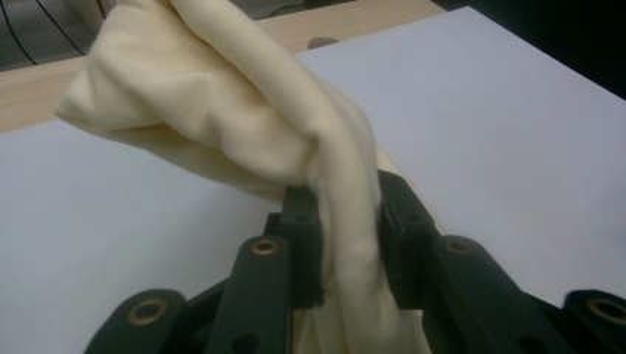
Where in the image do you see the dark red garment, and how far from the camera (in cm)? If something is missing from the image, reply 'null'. null
What's the spatial distance between the surface at [260, 248] and the cream garment at [242, 111], in cm? If something is missing from the image, reply 'null'. 3.8 centimetres.
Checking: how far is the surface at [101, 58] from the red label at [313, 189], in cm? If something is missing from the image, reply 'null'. null
Depth comparison between the surface at [451, 75] and the surface at [40, 168]: which is farther? The surface at [451, 75].
